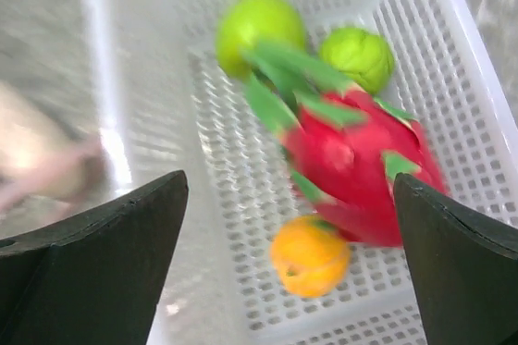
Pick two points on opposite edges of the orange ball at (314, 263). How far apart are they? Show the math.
Actual span ≈ 6.1 cm
Endpoints: (280, 229), (336, 285)
Span in the image = √((336 − 280)² + (285 − 229)²) = 79 px
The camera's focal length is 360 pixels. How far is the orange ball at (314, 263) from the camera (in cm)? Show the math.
Depth = focal length × actual span / span in the image = 360 × 6.1 / 79 = 27.8 cm
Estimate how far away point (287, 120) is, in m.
0.240
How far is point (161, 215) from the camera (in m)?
0.126
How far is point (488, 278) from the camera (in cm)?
7.6
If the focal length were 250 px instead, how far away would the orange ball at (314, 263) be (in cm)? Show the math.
Depth = focal length × actual span / span in the image = 250 × 6.1 / 79 = 19.3 cm
